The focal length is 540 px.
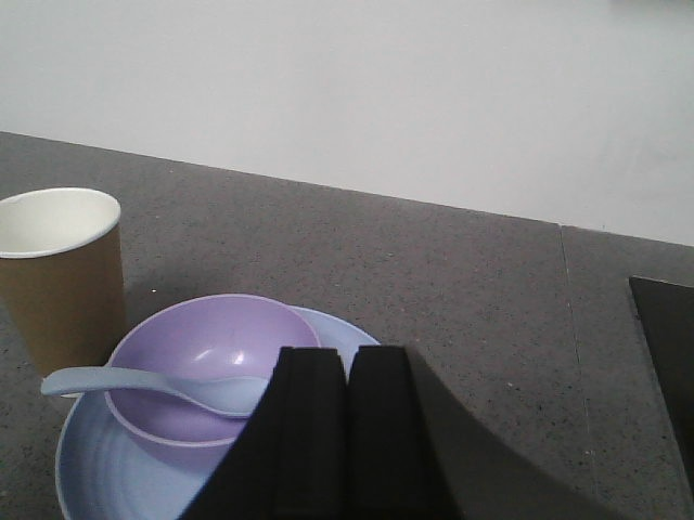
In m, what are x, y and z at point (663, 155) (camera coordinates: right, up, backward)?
(0.335, 0.095, -0.587)

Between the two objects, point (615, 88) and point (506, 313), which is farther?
point (615, 88)

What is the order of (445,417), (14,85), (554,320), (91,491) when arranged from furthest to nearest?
1. (14,85)
2. (554,320)
3. (91,491)
4. (445,417)

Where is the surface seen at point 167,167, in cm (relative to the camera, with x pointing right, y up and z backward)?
(-24.8, 10.4, -73.9)

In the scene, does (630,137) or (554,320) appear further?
(630,137)

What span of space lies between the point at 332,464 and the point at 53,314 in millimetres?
328

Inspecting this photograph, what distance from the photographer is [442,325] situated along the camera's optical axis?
1.569ft

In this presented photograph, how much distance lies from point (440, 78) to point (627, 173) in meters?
0.232

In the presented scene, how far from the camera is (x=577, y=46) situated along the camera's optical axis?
1.837 ft

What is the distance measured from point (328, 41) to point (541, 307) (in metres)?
0.376

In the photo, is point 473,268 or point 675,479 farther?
point 473,268

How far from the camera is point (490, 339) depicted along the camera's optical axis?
1.529 ft

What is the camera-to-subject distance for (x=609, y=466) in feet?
1.196

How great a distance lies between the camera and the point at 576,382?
428 mm

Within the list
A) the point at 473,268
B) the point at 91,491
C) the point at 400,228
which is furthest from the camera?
the point at 400,228

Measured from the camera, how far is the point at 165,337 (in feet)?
1.266

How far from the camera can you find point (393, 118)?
649 millimetres

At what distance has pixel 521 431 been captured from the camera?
1.261 feet

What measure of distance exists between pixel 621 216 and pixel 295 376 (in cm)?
62.2

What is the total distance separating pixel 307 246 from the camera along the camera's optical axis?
58.2 centimetres

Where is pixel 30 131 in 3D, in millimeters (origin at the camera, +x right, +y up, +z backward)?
(-472, 166, -807)

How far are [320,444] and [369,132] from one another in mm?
608

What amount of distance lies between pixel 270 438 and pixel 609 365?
0.434 meters
